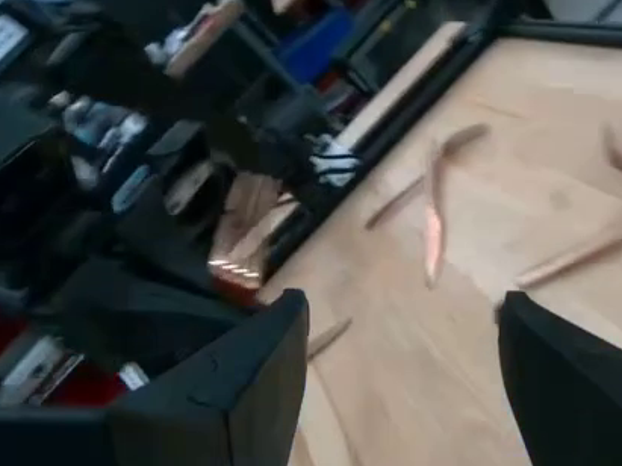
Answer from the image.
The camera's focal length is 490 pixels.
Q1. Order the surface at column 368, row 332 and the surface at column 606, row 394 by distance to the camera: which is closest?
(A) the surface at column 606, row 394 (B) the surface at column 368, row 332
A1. A

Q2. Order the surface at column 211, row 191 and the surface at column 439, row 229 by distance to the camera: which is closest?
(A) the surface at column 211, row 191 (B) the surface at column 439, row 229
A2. A

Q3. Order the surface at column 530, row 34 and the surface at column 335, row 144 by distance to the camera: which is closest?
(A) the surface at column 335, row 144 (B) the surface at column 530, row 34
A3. B

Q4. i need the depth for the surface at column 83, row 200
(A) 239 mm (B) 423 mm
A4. A

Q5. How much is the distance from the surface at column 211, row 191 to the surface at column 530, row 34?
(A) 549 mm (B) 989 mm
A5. A

